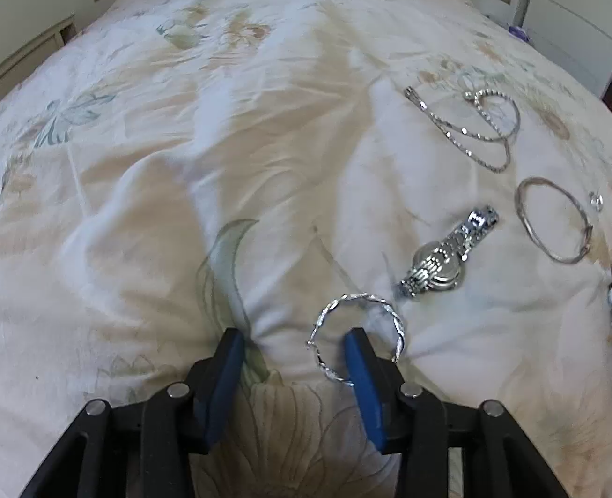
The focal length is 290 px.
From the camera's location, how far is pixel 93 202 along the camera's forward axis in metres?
0.11

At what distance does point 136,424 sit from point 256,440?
0.132 ft

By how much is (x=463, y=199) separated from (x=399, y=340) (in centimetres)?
8.7

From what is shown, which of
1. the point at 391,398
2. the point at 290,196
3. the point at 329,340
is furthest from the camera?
the point at 290,196

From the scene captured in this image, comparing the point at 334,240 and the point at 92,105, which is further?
the point at 92,105

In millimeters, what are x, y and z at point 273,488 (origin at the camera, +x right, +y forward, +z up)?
(-10, 73, -82)

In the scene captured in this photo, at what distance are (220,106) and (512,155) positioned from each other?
0.658 ft

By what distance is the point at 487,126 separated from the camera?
17.9 centimetres

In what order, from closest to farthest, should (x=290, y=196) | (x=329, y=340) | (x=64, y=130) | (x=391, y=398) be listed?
(x=391, y=398) → (x=329, y=340) → (x=290, y=196) → (x=64, y=130)

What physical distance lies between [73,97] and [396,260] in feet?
0.94

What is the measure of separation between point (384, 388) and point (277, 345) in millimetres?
37

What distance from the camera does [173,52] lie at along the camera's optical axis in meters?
0.22

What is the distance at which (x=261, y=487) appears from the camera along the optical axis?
0.239 feet

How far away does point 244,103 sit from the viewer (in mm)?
131

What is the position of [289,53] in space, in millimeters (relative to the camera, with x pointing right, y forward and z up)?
(-10, 166, 135)

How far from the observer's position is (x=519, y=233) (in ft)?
0.42

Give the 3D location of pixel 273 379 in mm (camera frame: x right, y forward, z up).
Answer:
(-10, 86, -42)

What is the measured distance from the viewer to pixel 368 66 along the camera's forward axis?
0.19m

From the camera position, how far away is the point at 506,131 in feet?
0.58

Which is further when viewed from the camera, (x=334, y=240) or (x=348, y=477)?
(x=334, y=240)

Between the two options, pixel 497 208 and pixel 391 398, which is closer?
pixel 391 398

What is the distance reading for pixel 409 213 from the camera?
0.13 meters

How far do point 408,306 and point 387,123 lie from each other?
0.12m
